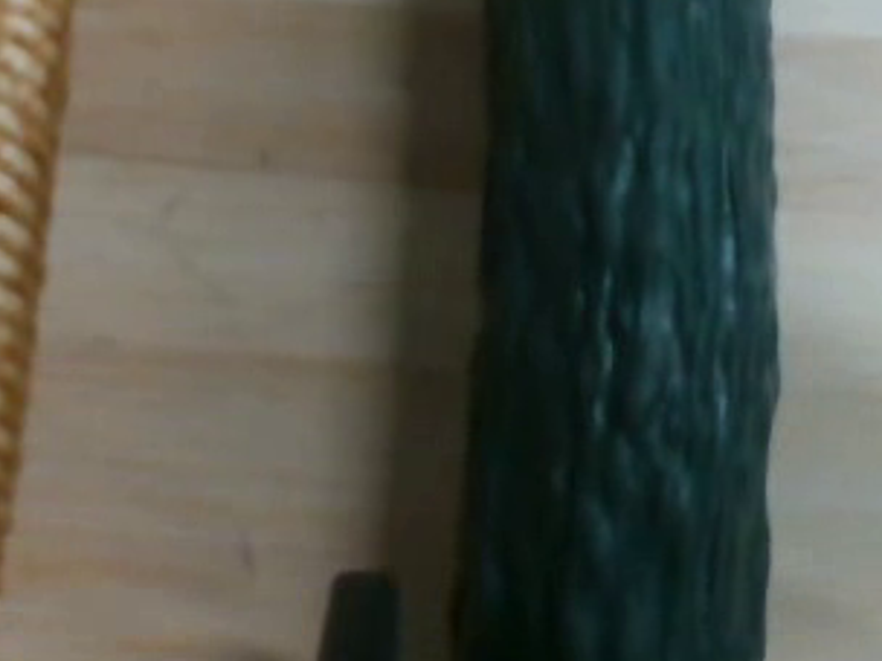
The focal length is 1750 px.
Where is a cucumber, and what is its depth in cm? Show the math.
Position in the image: (625, 352)
Endpoints: (483, 254), (773, 260)
Size in pixels = √((773 − 483)² + (260 − 254)²) = 290 px
True size ≈ 3.3 cm
Distance from the camera = focal length × true size ÷ size in pixels = 1750 × 3.3 ÷ 290 = 19.9 cm
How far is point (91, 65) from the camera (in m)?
0.231
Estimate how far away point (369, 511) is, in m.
0.218
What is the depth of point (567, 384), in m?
0.189
